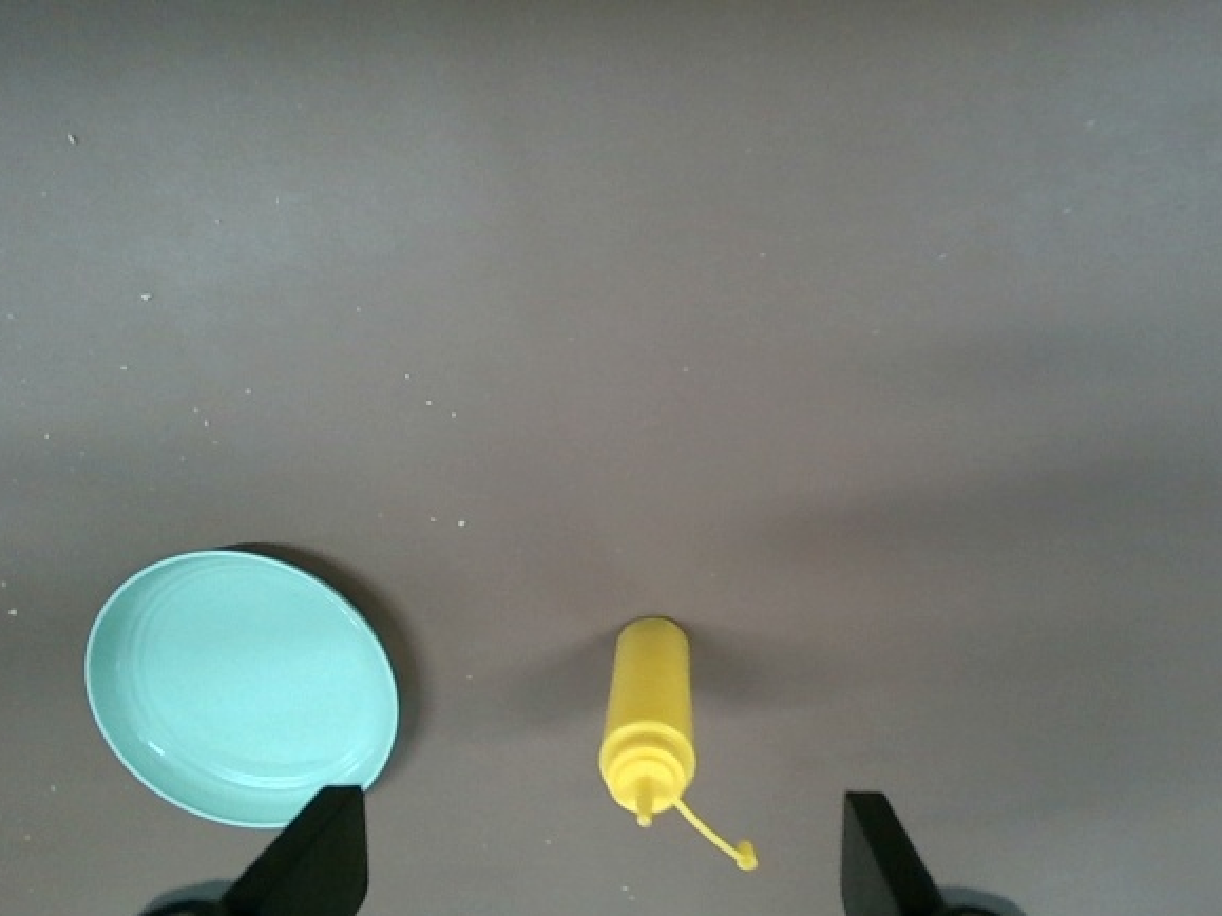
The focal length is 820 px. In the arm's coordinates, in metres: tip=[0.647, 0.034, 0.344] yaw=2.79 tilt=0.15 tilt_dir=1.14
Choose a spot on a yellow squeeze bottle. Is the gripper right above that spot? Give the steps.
Yellow squeeze bottle: at (648, 718)
Going straight down, the gripper lands at: (648, 460)
Error right in the image ≈ 0.001 m
Error up in the image ≈ -0.106 m
Image right, in the arm's axes = (cos(yaw), sin(yaw)) = (cos(2.79), sin(2.79)) = (-0.939, 0.344)
Image up, in the arm's axes = (-sin(yaw), cos(yaw)) = (-0.344, -0.939)
Move = error right * image right + error up * image up = 0.001 * (-0.939, 0.344) + (-0.106) * (-0.344, -0.939) = (0.036, 0.100) m
Goal = tip + move = (0.647, 0.034) + (0.036, 0.100) = (0.683, 0.134) m
Length of the move = sqrt(0.036^2 + 0.100^2) = 0.106 m
Lined up (within 0.02 m)? 0.106 >= 0.02, so no
